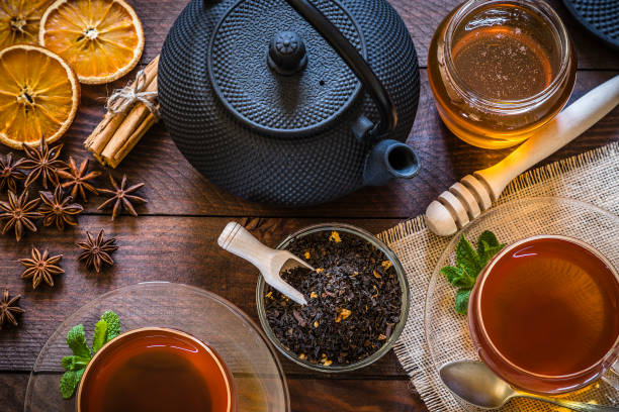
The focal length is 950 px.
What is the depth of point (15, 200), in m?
0.557
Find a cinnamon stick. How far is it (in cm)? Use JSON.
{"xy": [118, 120], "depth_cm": 55.5}
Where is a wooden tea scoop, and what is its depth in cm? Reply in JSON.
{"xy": [263, 259], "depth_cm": 52.5}
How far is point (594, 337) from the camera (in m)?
0.462
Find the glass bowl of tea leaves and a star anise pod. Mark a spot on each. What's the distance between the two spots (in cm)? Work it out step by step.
Glass bowl of tea leaves: pixel (337, 300), depth ≈ 52.6 cm
Star anise pod: pixel (42, 163), depth ≈ 55.7 cm
Gap in the image plane ≈ 18.9 cm
Depth gap = 55.7 − 52.6 = 3.1 cm
Straight-line distance = √(gap in the image plane² + depth gap²) = √(18.9² + 3.1²) = 19.2 cm
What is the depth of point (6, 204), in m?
0.558
